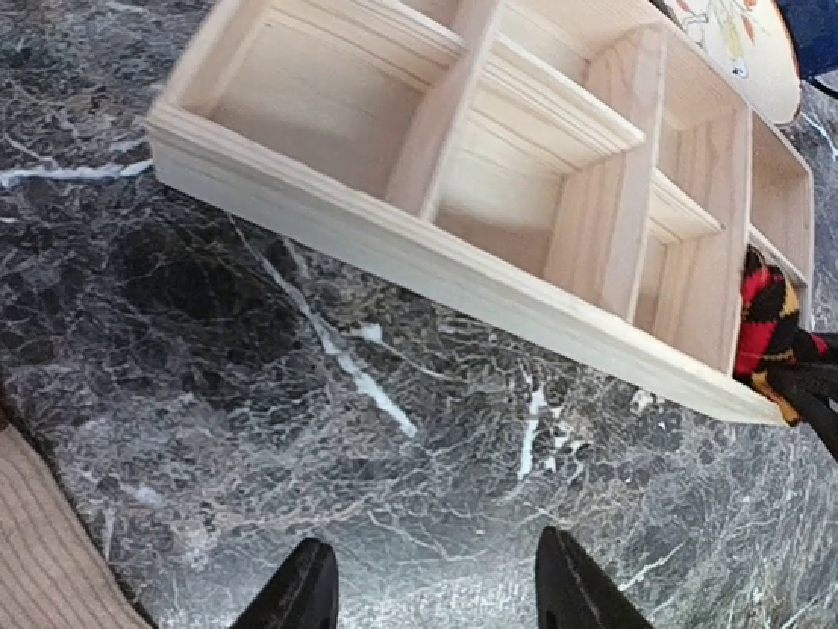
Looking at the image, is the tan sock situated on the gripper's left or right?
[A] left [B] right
[A] left
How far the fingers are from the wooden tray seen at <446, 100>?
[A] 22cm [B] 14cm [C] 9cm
[B] 14cm
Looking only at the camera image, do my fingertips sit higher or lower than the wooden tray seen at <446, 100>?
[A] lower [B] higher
[A] lower
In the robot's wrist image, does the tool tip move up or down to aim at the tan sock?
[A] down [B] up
[A] down
